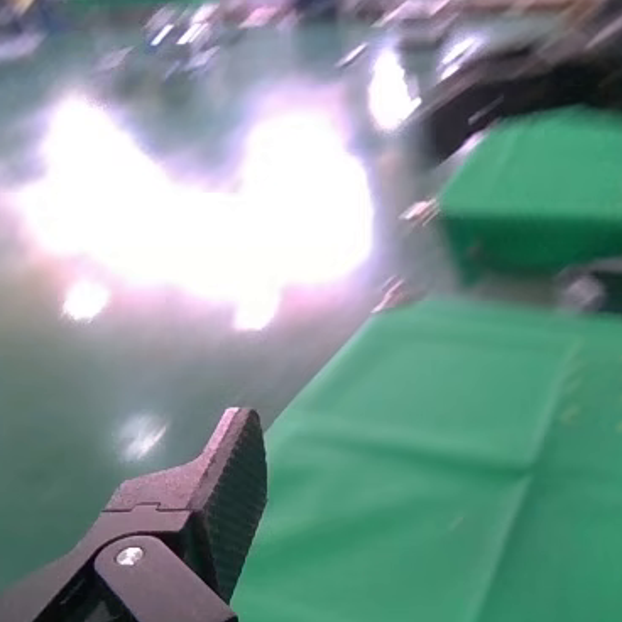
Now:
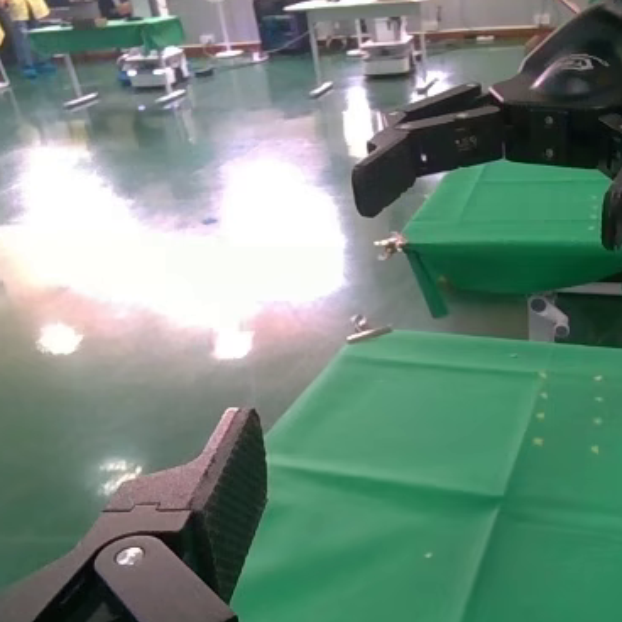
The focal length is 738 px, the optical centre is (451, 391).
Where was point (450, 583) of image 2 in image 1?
[477, 551]
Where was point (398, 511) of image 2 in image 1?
[425, 478]
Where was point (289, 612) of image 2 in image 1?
[316, 574]
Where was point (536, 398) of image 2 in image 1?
[567, 370]
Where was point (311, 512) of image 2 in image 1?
[338, 477]
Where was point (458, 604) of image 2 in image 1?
[485, 572]
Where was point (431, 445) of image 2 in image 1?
[459, 414]
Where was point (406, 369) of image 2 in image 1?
[434, 338]
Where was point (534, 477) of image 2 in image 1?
[563, 449]
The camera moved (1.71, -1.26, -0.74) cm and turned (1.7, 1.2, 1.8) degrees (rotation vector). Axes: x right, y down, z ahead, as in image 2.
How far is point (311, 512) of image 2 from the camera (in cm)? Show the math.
Match in image 1: (338, 477)
Lens distortion: small
Without the rotation = (338, 477) rotated by (-1.7, -1.2, -1.8) degrees = (325, 503)
Shift in x = 325 − 311 = 14 px
Pixels from centre = 325 − 451 = -126 px
Depth = (focal length × move right − pixels from centre × move ahead) ÷ shift = (738 × 1.71 − (-126) × (-0.74)) ÷ 14 = (1261.98 − 93.24) ÷ 14 = 1168.74 ÷ 14 = 83.5 cm
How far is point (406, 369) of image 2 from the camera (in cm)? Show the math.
Match in image 1: (434, 338)
Lens distortion: small
Without the rotation = (434, 338) rotated by (-1.7, -1.2, -1.8) degrees = (417, 361)
Shift in x = 417 − 406 = 11 px
Pixels from centre = 417 − 451 = -34 px
Depth = (focal length × move right − pixels from centre × move ahead) ÷ shift = (738 × 1.71 − (-34) × (-0.74)) ÷ 11 = (1261.98 − 25.16) ÷ 11 = 1236.82 ÷ 11 = 112.4 cm
